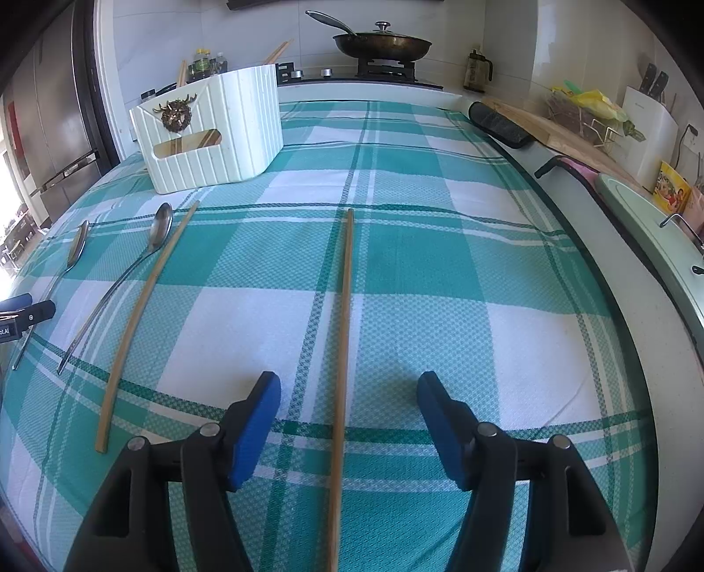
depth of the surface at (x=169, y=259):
18cm
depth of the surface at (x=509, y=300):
15cm
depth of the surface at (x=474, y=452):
7cm
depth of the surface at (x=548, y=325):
14cm
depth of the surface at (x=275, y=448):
10cm
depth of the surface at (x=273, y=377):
11cm
